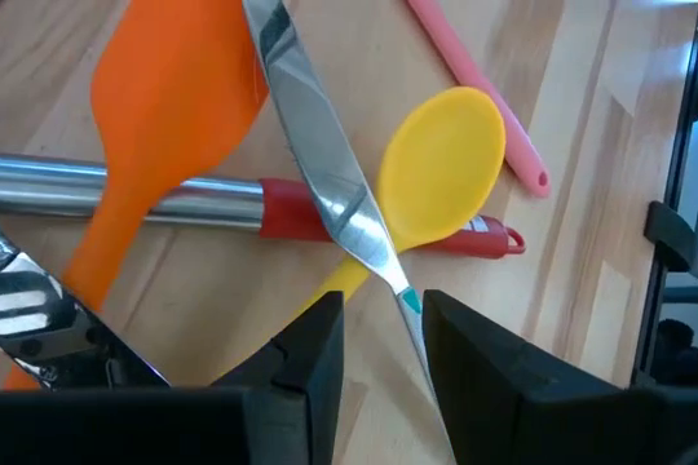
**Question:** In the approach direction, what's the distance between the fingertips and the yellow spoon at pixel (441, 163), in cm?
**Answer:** It's 5.0 cm.

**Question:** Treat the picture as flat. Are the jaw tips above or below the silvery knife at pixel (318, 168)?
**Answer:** In the picture, the jaw tips are below the silvery knife at pixel (318, 168).

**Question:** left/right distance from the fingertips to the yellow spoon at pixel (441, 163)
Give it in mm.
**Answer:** Estimate: 22 mm right.

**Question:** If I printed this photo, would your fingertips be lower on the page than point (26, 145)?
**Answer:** Yes.

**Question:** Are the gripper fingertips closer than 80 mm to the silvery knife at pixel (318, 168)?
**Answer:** yes

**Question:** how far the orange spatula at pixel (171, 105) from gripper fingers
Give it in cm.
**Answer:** Estimated at 7.6 cm.

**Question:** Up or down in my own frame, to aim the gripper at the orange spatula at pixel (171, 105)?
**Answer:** You'd move up.

